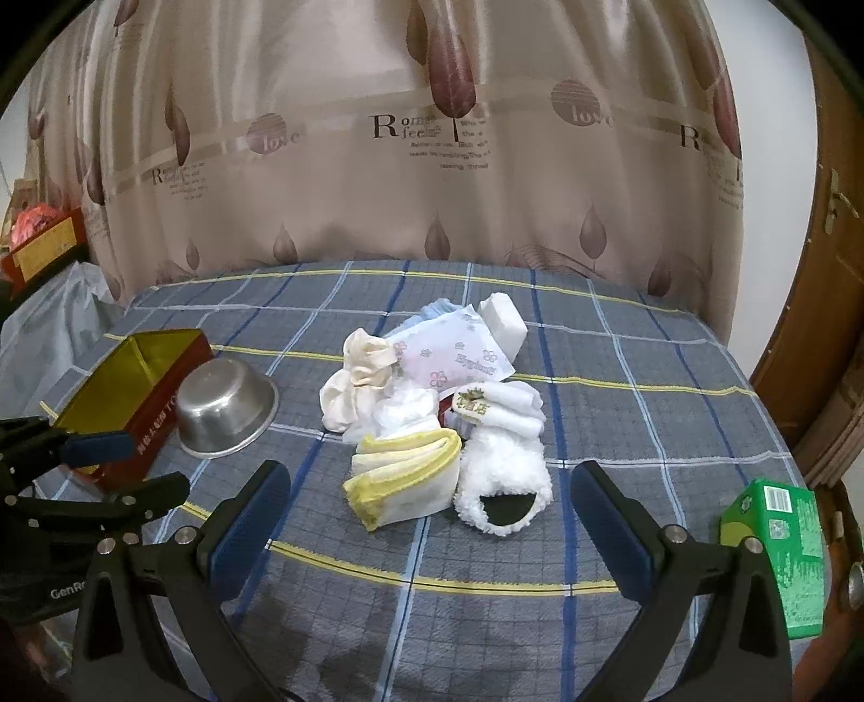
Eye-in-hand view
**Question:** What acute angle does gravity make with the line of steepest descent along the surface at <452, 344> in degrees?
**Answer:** Approximately 69 deg

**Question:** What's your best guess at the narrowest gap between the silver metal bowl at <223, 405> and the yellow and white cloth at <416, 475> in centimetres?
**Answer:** Approximately 14 centimeters

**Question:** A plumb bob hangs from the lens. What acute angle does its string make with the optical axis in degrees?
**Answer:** Approximately 54 deg

